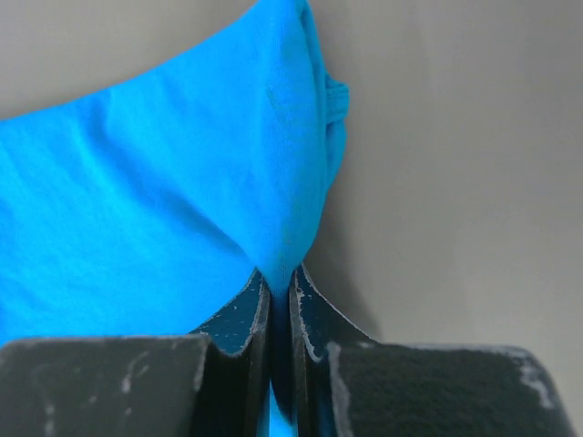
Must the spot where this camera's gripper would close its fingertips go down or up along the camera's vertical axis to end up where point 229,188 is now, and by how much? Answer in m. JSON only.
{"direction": "up", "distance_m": 0.035}

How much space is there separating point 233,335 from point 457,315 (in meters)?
0.14

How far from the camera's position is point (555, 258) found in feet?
0.55

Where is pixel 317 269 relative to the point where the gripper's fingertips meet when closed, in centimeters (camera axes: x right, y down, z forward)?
(1.7, 0.5, 3.9)

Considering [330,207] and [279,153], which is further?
[330,207]

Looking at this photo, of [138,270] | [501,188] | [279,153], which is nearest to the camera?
[279,153]

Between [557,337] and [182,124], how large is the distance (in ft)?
0.69

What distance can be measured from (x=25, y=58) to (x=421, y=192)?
22.8cm

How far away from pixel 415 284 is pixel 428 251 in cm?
1.8

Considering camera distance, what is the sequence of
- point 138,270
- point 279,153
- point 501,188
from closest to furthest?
point 279,153
point 501,188
point 138,270

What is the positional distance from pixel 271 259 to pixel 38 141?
146mm

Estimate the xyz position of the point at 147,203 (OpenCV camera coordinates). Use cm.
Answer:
(-7.3, -0.9, 17.9)

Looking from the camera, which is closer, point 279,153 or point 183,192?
point 279,153

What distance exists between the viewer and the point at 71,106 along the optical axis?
17.8 cm

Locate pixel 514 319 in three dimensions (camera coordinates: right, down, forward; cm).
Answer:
(11.0, 4.8, 17.5)

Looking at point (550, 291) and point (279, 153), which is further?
point (550, 291)

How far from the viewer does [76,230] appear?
195 millimetres

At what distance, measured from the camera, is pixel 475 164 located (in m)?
0.17

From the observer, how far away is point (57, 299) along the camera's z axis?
0.21m

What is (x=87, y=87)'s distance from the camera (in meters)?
0.20

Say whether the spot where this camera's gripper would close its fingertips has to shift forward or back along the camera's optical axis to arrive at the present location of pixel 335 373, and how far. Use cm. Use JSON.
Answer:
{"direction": "back", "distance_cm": 11.7}

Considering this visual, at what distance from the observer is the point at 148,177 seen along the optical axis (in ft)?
0.58

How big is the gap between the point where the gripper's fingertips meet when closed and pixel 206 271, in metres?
0.05

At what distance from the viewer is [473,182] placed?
0.559 feet

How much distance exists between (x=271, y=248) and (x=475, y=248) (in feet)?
0.35

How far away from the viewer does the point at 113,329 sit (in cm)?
20.0

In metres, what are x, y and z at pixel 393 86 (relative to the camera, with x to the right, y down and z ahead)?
(0.049, -0.065, 0.170)
